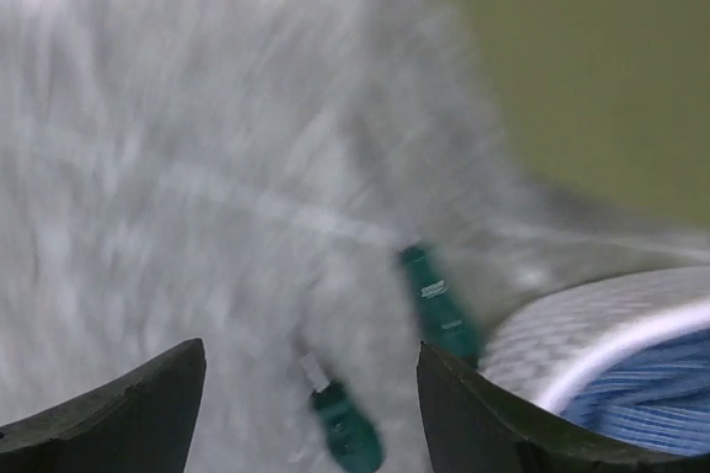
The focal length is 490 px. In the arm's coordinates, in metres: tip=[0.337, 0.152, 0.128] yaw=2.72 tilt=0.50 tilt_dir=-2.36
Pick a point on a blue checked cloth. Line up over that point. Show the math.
Blue checked cloth: at (648, 402)
Going straight down, the gripper lands at: (275, 241)
Gap right in the picture ≈ 0.227 m
Gap up in the picture ≈ -0.108 m
Picture right, in the arm's axes = (cos(yaw), sin(yaw)) = (cos(2.72), sin(2.72)) = (-0.912, 0.409)
Picture up, in the arm's axes = (-sin(yaw), cos(yaw)) = (-0.409, -0.912)
Move = gap right × picture right + gap up × picture up = 0.227 × (-0.912, 0.409) + (-0.108) × (-0.409, -0.912) = (-0.163, 0.191) m
Target = tip + move = (0.337, 0.152) + (-0.163, 0.191) = (0.174, 0.343) m
Length of the move = √((-0.163)² + 0.191²) = 0.251 m
Lined up already (within 0.02 m)? 0.251 ≥ 0.02, so no
